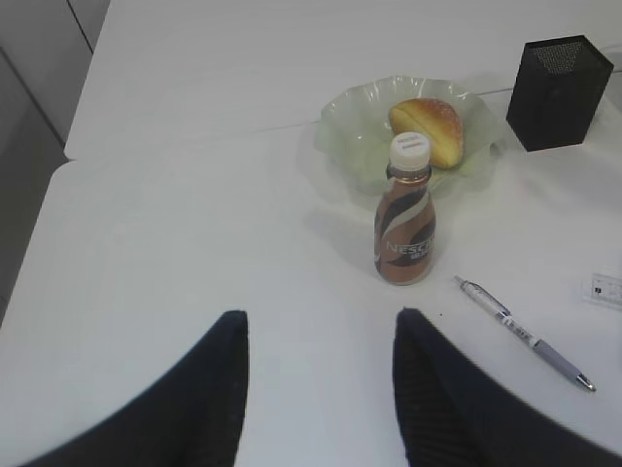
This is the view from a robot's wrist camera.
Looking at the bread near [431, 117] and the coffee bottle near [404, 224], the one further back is the bread.
